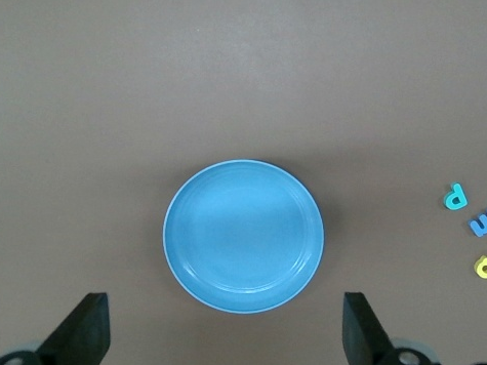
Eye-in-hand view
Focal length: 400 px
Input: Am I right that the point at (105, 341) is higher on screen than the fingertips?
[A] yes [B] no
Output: B
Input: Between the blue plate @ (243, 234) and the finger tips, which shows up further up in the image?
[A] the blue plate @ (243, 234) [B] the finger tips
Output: A
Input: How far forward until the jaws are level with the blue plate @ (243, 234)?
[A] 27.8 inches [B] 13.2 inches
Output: B
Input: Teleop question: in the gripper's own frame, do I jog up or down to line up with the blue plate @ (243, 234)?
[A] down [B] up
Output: A
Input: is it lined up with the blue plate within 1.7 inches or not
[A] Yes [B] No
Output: B
